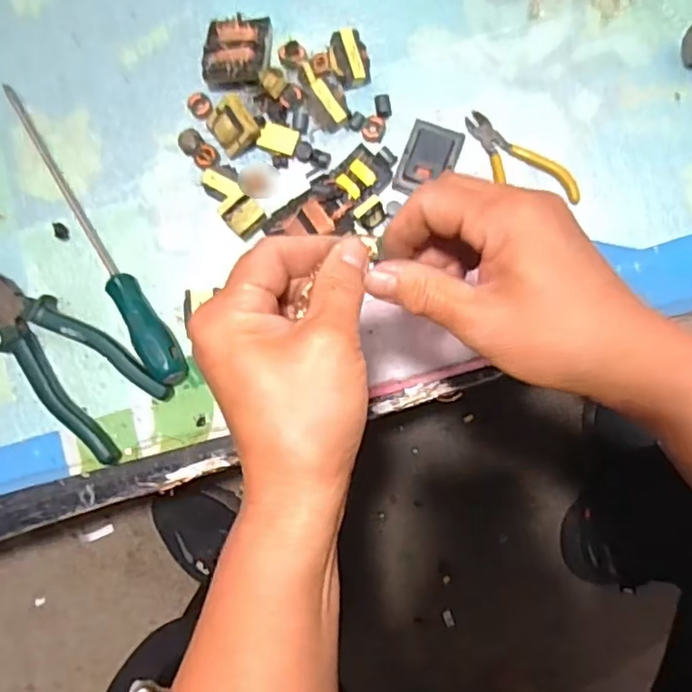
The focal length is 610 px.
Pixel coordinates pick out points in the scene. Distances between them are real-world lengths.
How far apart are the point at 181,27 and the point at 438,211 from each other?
1.213 ft

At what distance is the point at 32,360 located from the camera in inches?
19.16

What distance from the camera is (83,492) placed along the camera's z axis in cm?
50.9

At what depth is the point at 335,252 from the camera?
10.61 inches

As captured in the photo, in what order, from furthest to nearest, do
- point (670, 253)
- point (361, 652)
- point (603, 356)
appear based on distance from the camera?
point (361, 652), point (670, 253), point (603, 356)

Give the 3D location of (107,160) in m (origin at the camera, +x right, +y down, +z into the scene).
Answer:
(-0.198, -0.154, 0.509)

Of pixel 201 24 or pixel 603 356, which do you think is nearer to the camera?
pixel 603 356

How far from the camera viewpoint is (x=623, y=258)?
1.545 feet

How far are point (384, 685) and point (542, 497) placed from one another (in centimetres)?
28.9

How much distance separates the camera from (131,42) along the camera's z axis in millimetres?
516

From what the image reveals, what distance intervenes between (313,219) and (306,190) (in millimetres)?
30

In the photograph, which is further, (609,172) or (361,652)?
(361,652)

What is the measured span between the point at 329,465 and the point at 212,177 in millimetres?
326

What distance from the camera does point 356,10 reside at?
50.3 cm

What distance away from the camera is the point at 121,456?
0.501 m

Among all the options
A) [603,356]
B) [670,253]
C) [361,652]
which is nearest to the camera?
[603,356]

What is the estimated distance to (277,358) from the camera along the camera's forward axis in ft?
0.780

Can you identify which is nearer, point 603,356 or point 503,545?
point 603,356

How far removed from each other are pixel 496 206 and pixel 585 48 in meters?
0.311

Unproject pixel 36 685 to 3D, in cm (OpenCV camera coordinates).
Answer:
(-39.6, 43.4, 78.5)

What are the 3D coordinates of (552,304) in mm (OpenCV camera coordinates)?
(82, -16, 242)

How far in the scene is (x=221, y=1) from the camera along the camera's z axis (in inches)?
19.97

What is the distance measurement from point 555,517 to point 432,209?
0.582 m
